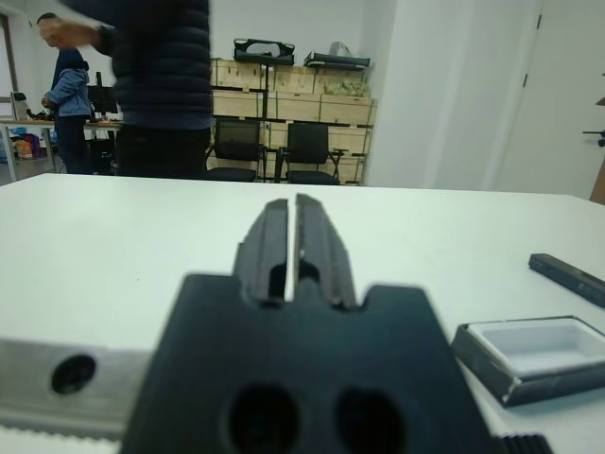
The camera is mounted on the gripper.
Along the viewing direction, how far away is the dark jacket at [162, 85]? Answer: 87.9 centimeters.
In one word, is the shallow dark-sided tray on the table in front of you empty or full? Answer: Empty
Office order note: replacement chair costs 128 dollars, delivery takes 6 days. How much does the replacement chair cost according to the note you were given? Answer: The replacement chair costs 128 dollars.
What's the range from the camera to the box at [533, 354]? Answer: 20.7 centimeters.
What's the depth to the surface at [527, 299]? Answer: 30.4 centimeters.
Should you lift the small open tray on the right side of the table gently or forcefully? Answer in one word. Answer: Gently
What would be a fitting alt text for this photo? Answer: A robot gripper points across a white table in a room with people standing in the background.
